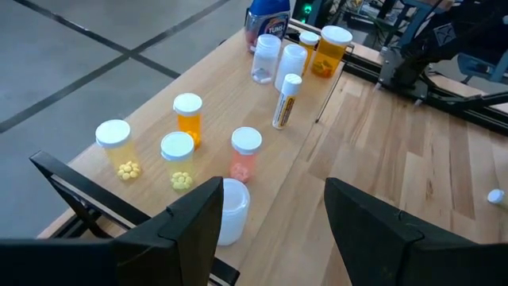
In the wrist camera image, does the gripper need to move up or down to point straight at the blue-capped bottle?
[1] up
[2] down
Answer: [1] up
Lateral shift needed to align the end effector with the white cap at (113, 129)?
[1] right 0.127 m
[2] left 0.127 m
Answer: [2] left 0.127 m
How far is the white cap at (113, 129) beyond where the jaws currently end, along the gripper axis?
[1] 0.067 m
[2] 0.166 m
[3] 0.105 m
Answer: [3] 0.105 m
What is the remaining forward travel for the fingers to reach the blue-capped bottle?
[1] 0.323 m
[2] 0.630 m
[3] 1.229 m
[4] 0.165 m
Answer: [1] 0.323 m
